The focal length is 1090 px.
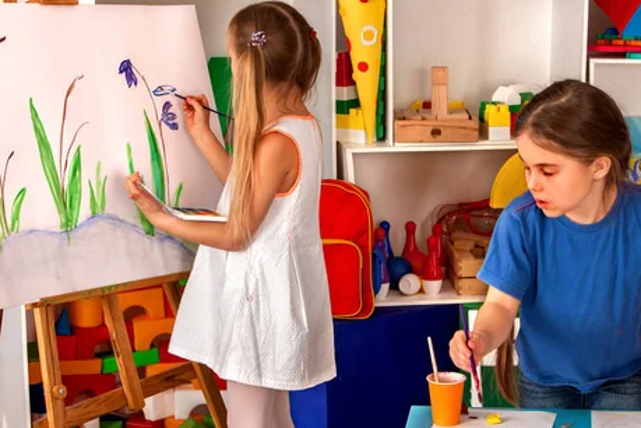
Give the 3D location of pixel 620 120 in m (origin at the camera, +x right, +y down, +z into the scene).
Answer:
(0.53, -0.16, 1.92)

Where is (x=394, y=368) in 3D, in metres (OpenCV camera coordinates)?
(0.20, 0.41, 2.91)

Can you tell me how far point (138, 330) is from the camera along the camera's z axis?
3.04 metres

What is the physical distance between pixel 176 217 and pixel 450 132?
32.2 inches

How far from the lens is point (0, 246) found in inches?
90.7

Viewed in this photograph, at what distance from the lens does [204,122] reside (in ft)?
8.47

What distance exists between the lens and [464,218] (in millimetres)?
3093

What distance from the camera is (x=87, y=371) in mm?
3083

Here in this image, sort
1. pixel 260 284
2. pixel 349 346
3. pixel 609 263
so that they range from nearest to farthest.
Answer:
pixel 609 263, pixel 260 284, pixel 349 346

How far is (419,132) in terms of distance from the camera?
284 centimetres

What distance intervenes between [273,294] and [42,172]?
22.2 inches

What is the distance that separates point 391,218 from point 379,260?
0.31 meters

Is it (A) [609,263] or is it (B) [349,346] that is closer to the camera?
(A) [609,263]

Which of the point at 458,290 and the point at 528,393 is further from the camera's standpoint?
the point at 458,290

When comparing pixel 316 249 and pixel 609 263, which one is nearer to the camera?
pixel 609 263

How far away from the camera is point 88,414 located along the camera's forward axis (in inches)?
97.7

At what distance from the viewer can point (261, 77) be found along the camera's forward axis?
228cm

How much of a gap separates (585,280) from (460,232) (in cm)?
108

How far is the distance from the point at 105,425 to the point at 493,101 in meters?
1.43

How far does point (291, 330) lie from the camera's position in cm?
234

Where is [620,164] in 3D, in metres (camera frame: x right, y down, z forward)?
(0.53, -0.09, 1.94)

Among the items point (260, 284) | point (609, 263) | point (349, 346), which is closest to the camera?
point (609, 263)

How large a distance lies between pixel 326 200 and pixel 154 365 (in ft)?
2.33
